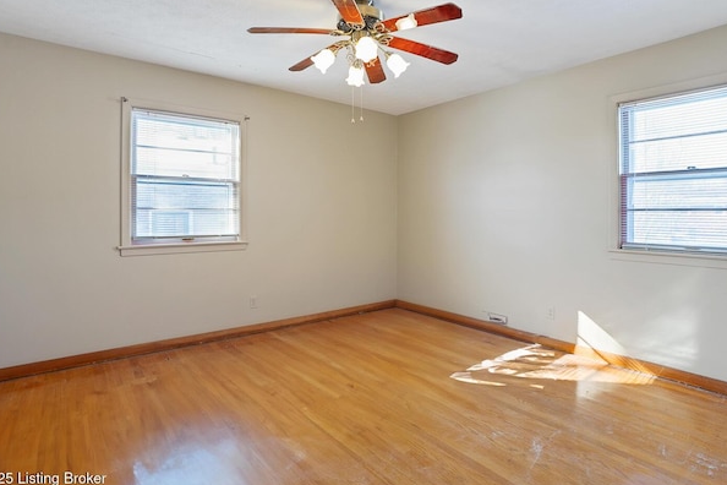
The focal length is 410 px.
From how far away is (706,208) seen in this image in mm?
3011

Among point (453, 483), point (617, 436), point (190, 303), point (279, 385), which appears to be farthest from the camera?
point (190, 303)

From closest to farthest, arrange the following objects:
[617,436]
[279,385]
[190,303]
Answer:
[617,436] < [279,385] < [190,303]

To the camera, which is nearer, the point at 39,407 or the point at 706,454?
the point at 706,454

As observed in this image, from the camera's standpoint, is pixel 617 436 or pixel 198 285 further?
pixel 198 285

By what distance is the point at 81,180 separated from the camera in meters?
3.33

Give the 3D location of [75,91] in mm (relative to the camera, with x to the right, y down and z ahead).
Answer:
(-2349, -1231, 3282)

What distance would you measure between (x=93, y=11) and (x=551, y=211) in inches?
158

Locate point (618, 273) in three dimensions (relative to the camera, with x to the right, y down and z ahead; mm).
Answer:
(2160, 265, 3475)

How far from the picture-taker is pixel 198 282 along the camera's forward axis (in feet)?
13.0

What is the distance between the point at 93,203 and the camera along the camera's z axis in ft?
11.1

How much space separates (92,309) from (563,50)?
14.6 feet

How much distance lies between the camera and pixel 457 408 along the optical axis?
269 cm

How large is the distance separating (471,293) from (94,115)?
408 cm

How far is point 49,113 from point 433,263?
13.4ft

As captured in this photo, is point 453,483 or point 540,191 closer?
point 453,483

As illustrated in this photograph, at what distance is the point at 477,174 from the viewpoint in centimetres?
459

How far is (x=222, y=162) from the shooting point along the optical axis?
4092 mm

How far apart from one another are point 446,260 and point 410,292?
770 mm

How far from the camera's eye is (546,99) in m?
3.94

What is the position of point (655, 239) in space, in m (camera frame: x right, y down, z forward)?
(2.33, -0.02, 3.28)

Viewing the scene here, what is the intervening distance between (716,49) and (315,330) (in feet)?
13.6

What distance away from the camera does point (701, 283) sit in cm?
302
